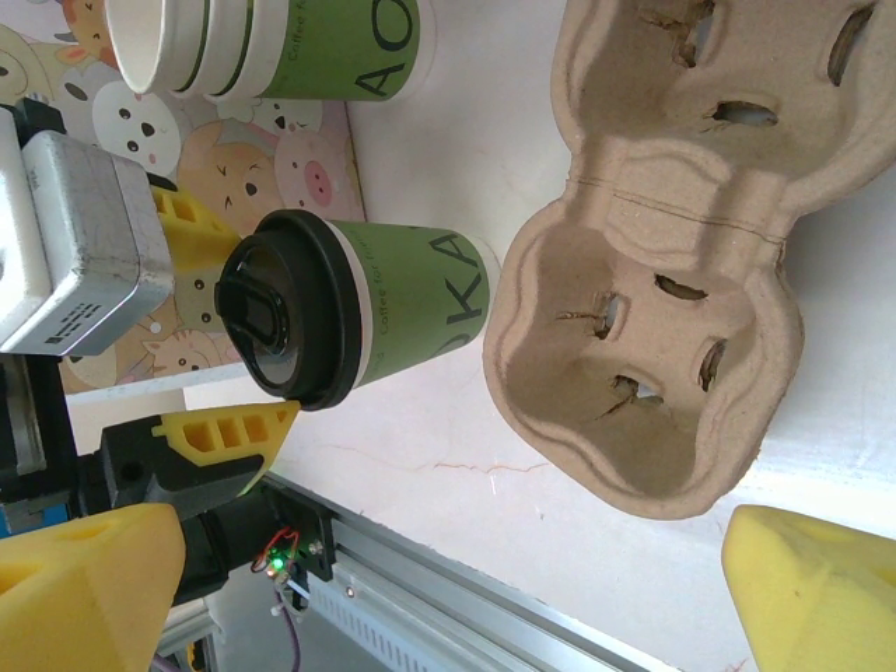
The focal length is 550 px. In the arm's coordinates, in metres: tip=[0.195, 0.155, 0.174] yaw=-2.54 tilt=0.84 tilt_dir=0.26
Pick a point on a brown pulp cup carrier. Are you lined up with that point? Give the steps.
Brown pulp cup carrier: pixel (720, 119)
Spot straight below the gripper: (713, 393)
Offset right in the image ≈ -0.022 m
Offset up in the image ≈ 0.087 m
Image right, in the arm's axes = (cos(yaw), sin(yaw)) = (cos(-2.54), sin(-2.54)) = (-0.824, -0.566)
Image up, in the arm's axes = (-sin(yaw), cos(yaw)) = (0.566, -0.824)
Move = offset right × image right + offset up × image up = -0.022 × (-0.824, -0.566) + 0.087 × (0.566, -0.824) = (0.067, -0.059) m
New position = tip + move = (0.195, 0.155) + (0.067, -0.059) = (0.262, 0.096) m
Distance to move = √(0.067² + (-0.059)²) = 0.089 m
Lined up (within 0.02 m)? 0.089 ≥ 0.02, so no
